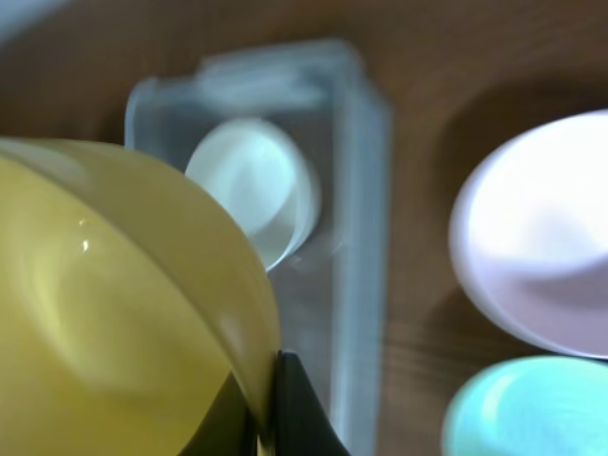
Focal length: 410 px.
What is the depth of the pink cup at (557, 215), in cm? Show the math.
Actual size ~ 12.7 cm
Opposite edges: (557, 120), (557, 351)
Apparent size = 351 - 120 = 231 px
Distance from the camera = focal length * actual size / apparent size = 410 * 12.7 / 231 = 22.5 cm
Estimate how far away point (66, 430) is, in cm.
13.3
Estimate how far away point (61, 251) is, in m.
0.129
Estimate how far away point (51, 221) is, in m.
0.124
